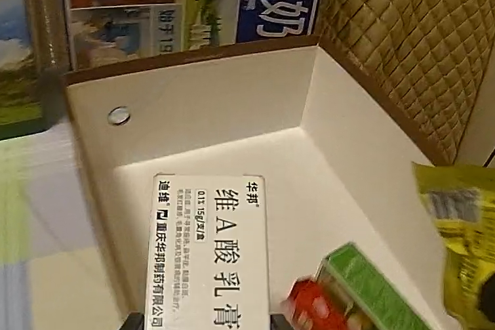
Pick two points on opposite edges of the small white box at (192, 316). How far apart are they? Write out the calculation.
Real span: about 3.6 cm
Edges: (145, 316), (268, 316)
Span in pixels = 268 - 145 = 123 px
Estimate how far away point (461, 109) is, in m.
0.785
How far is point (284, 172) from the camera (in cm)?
47.7
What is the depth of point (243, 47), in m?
0.417
